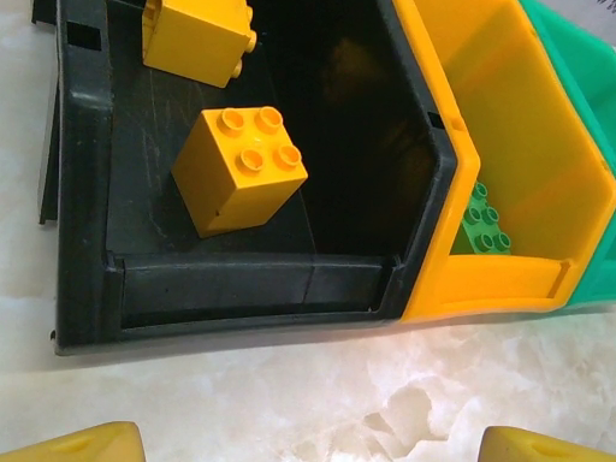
1. Which side of the orange bin located at column 496, row 140 do I nudge, right or left, so it ends up farther from the middle of the image?
left
2. Would lifting the orange bin located at column 496, row 140 straight up in the picture leave it on the left side of the image?
no
